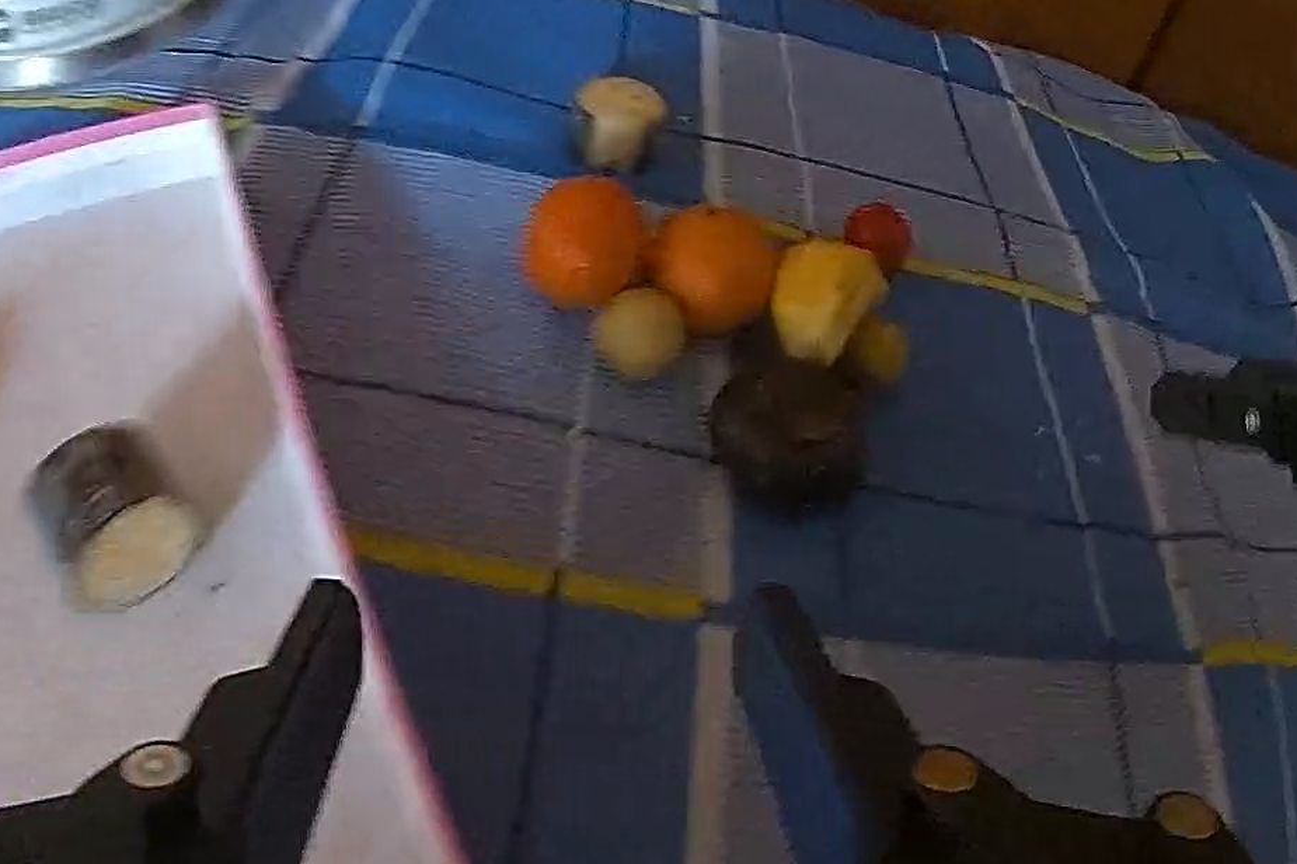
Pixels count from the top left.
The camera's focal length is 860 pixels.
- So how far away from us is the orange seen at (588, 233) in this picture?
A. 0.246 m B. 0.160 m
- A. 0.246 m
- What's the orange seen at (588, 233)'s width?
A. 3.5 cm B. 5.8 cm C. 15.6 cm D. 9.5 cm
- A. 3.5 cm
